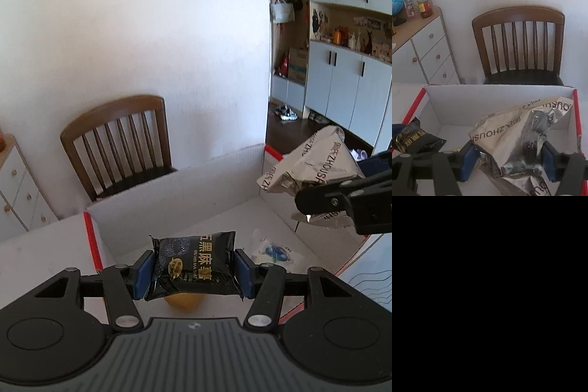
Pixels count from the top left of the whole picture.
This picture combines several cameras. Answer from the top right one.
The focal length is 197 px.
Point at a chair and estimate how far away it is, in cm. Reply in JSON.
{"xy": [519, 42], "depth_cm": 100.1}
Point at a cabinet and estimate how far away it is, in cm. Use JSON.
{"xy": [421, 52], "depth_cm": 88.8}
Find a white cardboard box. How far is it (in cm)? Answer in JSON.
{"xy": [503, 100], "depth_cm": 33.9}
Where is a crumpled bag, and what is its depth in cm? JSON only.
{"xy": [519, 139], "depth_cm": 11.8}
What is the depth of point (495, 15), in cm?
87.2
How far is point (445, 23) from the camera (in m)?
1.061
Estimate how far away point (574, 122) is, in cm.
27.7
